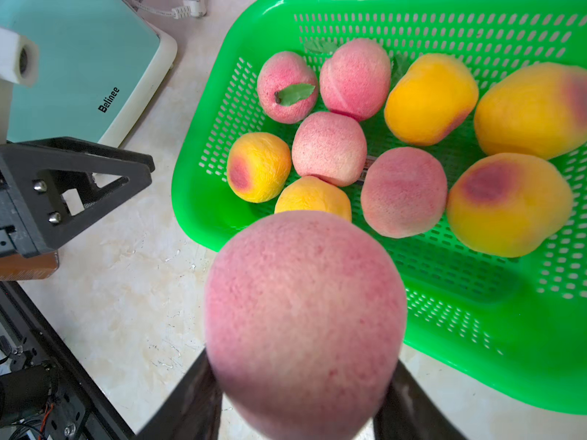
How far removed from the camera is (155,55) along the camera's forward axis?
40.0 centimetres

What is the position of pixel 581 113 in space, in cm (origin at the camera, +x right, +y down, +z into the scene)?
(20.7, -7.1, 17.5)

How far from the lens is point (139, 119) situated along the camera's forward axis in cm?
44.3

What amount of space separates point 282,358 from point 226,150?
0.26 metres

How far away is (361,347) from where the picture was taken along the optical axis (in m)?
0.07

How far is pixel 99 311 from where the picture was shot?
0.40 metres

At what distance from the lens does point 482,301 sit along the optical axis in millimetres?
229

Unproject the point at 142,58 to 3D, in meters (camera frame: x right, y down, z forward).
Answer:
(-0.246, -0.244, 0.392)

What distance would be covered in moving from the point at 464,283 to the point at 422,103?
0.17 m

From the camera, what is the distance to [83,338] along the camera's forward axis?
398 millimetres

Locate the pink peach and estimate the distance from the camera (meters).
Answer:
[303, 323], 0.069 meters

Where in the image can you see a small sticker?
(366, 165)

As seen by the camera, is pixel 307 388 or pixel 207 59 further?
pixel 207 59

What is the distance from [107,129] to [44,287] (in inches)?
11.66

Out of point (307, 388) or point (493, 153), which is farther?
point (493, 153)

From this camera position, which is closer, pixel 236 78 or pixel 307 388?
pixel 307 388

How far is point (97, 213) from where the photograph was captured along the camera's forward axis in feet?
0.60

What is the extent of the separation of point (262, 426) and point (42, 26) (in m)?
0.47

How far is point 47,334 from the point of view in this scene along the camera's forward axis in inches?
16.78
